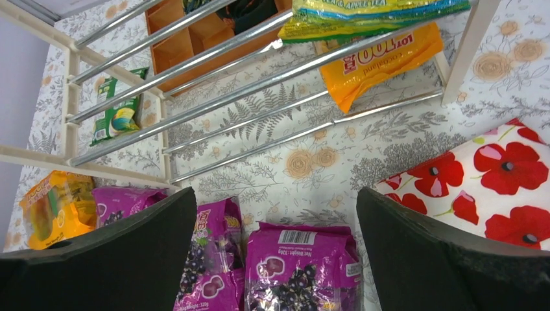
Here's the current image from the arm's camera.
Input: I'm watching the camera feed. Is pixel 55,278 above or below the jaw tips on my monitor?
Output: Below
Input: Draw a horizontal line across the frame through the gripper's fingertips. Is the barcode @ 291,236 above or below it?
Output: Below
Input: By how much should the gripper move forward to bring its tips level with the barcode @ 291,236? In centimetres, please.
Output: 6.6 centimetres
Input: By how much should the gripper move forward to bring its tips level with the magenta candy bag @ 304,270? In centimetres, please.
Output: 2.5 centimetres
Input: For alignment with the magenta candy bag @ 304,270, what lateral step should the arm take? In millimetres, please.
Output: Right 31 millimetres
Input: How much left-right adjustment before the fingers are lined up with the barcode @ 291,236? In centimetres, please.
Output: Right 1.8 centimetres
